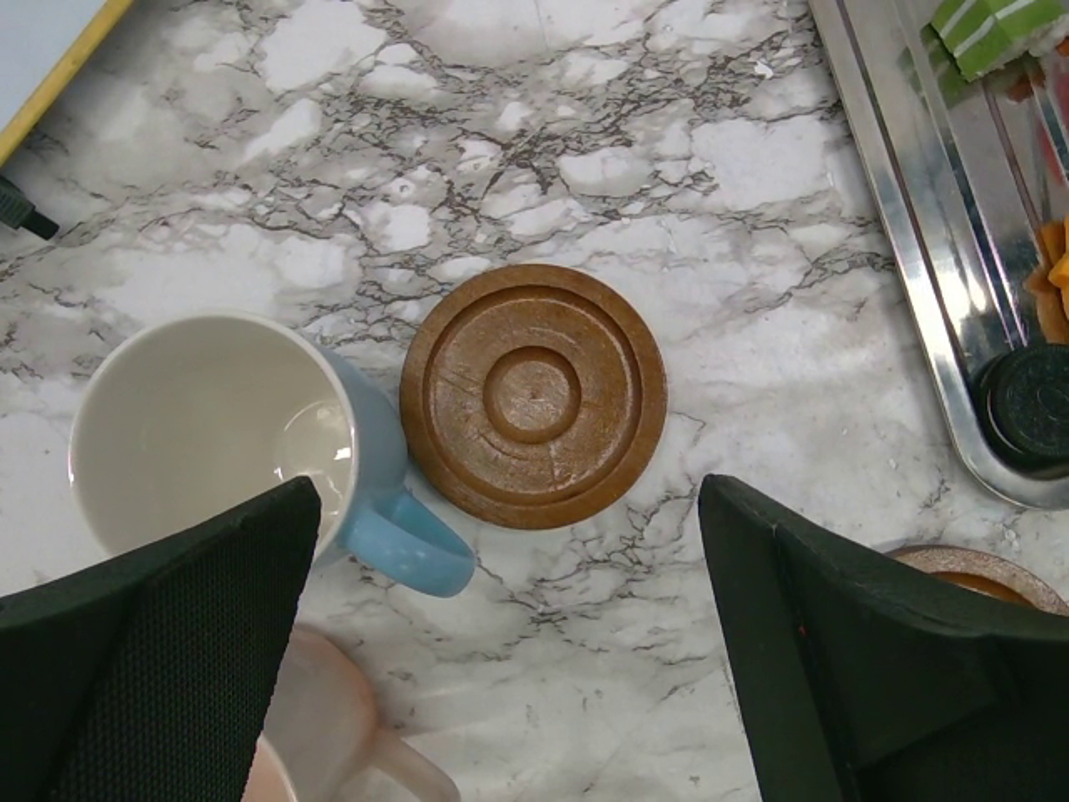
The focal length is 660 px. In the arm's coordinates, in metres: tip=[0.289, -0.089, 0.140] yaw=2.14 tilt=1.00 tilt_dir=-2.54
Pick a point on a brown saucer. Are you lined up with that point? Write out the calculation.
Brown saucer: pixel (537, 396)
Going straight down, the gripper lands at: (539, 491)
Error right in the image ~ -0.001 m
Error up in the image ~ 0.039 m
Image right, in the arm's axes = (cos(yaw), sin(yaw)) = (cos(2.14), sin(2.14)) = (-0.539, 0.842)
Image up, in the arm's axes = (-sin(yaw), cos(yaw)) = (-0.842, -0.539)
Move = error right * image right + error up * image up = -0.001 * (-0.539, 0.842) + 0.039 * (-0.842, -0.539) = (-0.032, -0.022) m
New position = tip + move = (0.289, -0.089) + (-0.032, -0.022) = (0.257, -0.111) m
Length of the move = sqrt((-0.032)**2 + (-0.022)**2) = 0.039 m
Lined up (within 0.02 m)? 0.039 >= 0.02, so no
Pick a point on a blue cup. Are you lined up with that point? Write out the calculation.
Blue cup: pixel (212, 408)
Going straight down, the gripper lands at: (539, 491)
Error right in the image ~ -0.112 m
Error up in the image ~ 0.030 m
Image right, in the arm's axes = (cos(yaw), sin(yaw)) = (cos(2.14), sin(2.14)) = (-0.539, 0.842)
Image up, in the arm's axes = (-sin(yaw), cos(yaw)) = (-0.842, -0.539)
Move = error right * image right + error up * image up = -0.112 * (-0.539, 0.842) + 0.030 * (-0.842, -0.539) = (0.035, -0.110) m
New position = tip + move = (0.289, -0.089) + (0.035, -0.110) = (0.324, -0.199) m
Length of the move = sqrt(0.035**2 + (-0.110)**2) = 0.115 m
Lined up (within 0.02 m)? 0.115 >= 0.02, so no
